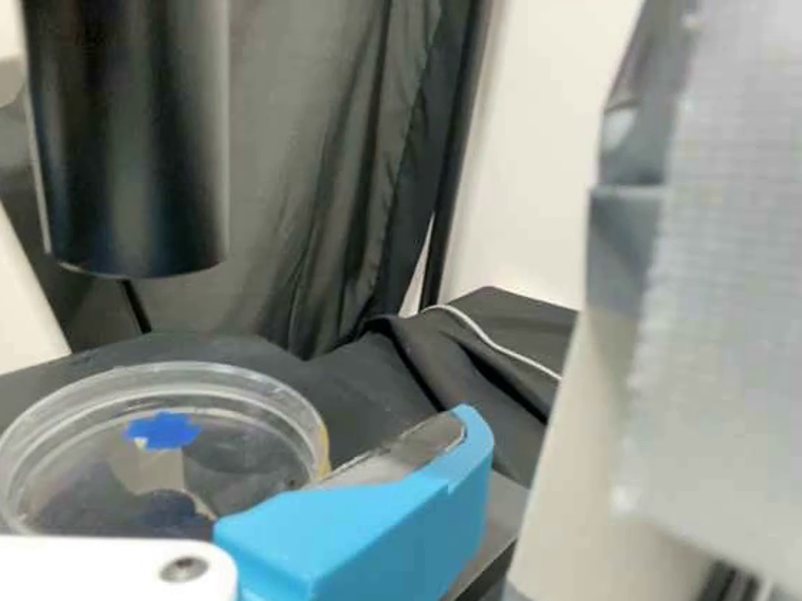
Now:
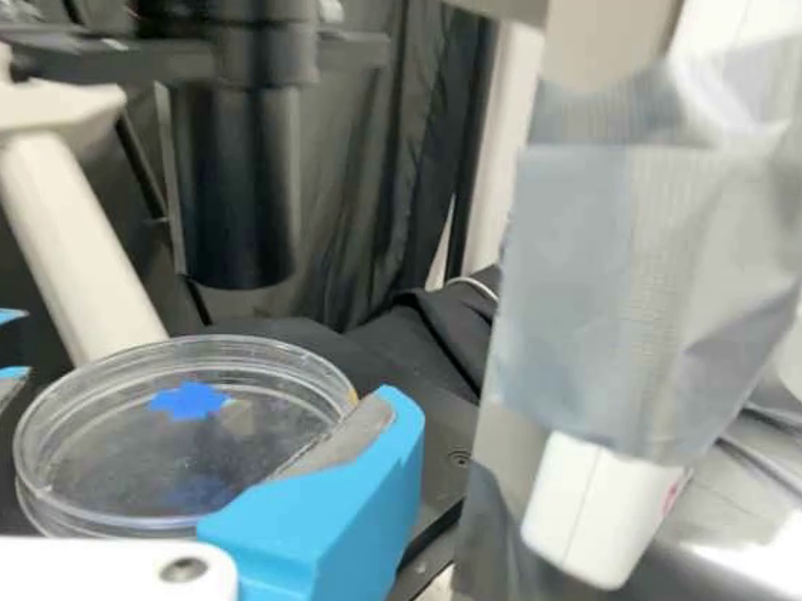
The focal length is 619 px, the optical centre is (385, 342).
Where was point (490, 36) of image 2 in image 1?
[475, 52]
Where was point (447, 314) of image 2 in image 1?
[423, 342]
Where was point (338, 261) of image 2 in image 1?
[306, 284]
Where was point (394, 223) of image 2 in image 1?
[367, 246]
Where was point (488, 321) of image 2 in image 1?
[468, 352]
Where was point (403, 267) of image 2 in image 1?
[375, 293]
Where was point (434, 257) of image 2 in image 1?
[409, 284]
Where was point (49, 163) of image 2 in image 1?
out of view
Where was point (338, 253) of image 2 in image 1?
[306, 275]
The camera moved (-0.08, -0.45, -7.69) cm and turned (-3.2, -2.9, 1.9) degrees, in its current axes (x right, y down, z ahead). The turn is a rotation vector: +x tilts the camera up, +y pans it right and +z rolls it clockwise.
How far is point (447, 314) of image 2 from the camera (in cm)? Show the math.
Same point in image 1: (423, 342)
Lens distortion: small
Without the rotation = (423, 342) rotated by (3.2, 2.9, -1.9) degrees = (454, 306)
Disparity in y = 306 - 314 = -8 px, too small to triangulate
Depth ≈ 73.7 cm
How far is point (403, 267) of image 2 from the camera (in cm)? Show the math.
Same point in image 1: (375, 293)
Lens distortion: small
Without the rotation = (375, 293) rotated by (3.2, 2.9, -1.9) degrees = (404, 258)
Disparity in y = 258 - 267 = -9 px, too small to triangulate
Depth ≈ 108.3 cm
